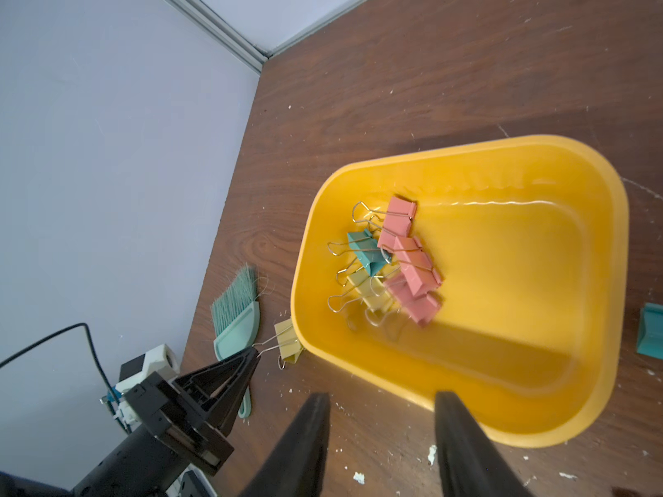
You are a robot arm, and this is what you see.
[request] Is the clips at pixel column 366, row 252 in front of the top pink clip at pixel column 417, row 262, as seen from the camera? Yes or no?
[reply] No
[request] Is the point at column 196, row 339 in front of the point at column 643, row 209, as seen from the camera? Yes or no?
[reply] No
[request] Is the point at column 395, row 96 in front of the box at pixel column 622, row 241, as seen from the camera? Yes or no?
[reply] No
